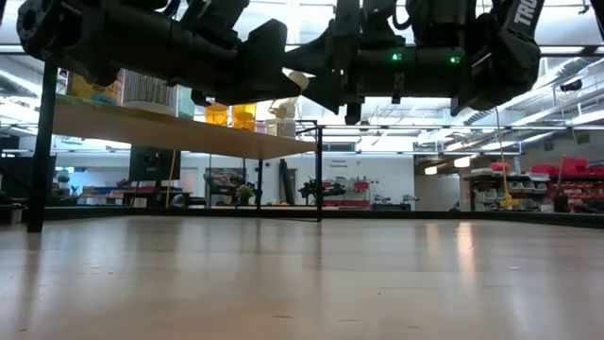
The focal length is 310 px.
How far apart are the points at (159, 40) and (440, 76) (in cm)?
27.5
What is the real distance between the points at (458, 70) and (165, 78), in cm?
29.2
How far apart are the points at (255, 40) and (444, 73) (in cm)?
19.8
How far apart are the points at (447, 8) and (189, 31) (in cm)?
26.7
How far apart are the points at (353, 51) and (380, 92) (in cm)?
7.9
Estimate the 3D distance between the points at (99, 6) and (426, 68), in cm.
31.6
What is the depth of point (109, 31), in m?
0.242
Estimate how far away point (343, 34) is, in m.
0.275
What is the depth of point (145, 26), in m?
0.256
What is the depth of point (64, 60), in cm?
27.7
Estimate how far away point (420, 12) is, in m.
0.348
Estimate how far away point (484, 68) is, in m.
0.330
